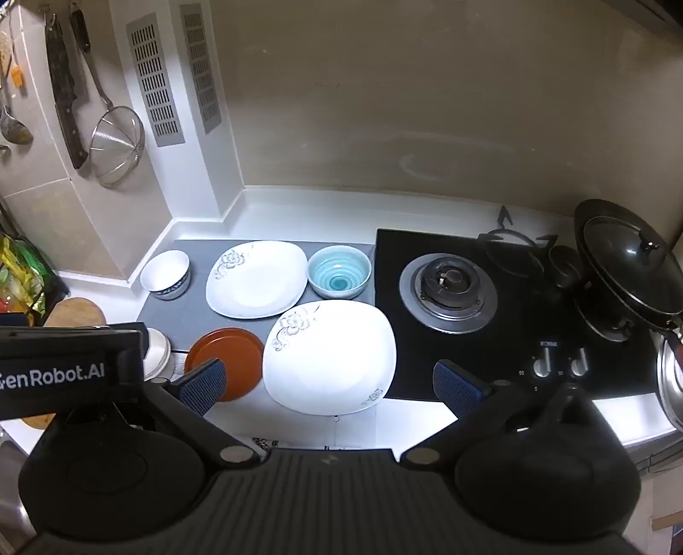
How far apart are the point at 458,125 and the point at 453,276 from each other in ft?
1.114

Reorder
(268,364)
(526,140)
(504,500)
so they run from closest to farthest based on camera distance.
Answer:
(504,500)
(268,364)
(526,140)

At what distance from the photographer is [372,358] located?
0.519m

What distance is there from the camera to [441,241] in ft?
2.344

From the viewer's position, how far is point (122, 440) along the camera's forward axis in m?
0.054

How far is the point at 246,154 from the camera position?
747 mm

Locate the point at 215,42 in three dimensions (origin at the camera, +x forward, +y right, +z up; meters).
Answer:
(0.515, -0.260, 0.546)

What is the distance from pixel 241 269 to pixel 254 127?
0.347 metres

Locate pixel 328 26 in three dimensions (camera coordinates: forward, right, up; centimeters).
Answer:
(48.0, -0.9, 52.6)

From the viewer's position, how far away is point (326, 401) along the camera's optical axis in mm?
480

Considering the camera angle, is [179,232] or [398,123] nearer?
[398,123]

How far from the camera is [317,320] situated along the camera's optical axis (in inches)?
22.57

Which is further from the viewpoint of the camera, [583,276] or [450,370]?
[583,276]

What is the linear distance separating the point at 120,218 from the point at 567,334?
0.965 meters

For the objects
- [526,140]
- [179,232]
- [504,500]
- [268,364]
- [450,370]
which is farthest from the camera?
[179,232]

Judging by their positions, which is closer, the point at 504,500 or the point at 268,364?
the point at 504,500

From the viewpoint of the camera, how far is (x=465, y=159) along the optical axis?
66.2cm

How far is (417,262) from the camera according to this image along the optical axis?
0.666 m

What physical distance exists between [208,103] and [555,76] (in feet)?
2.504

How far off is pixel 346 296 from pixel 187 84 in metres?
0.529

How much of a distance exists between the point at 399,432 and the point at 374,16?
2.462ft

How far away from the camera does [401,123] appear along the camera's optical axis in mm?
628

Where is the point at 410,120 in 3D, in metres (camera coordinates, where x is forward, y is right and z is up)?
(0.618, 0.171, 0.370)
